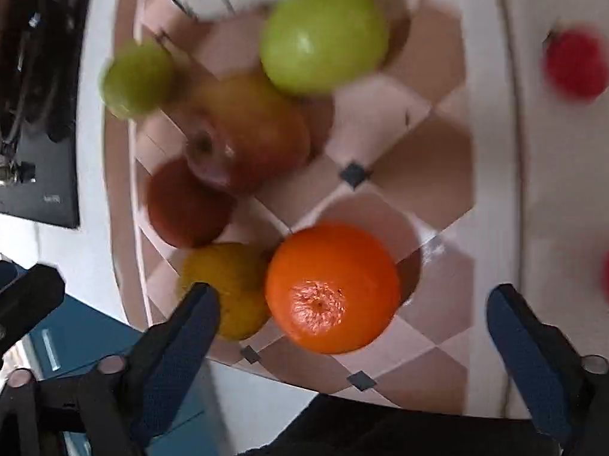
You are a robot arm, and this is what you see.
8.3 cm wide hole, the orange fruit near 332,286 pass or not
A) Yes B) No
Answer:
A
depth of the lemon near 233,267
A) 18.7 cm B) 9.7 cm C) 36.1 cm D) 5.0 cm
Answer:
A
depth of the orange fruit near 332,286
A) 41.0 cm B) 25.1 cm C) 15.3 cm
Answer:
C
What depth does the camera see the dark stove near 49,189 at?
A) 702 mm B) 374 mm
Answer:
B
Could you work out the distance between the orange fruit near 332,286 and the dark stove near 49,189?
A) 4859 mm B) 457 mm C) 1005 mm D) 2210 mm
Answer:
B
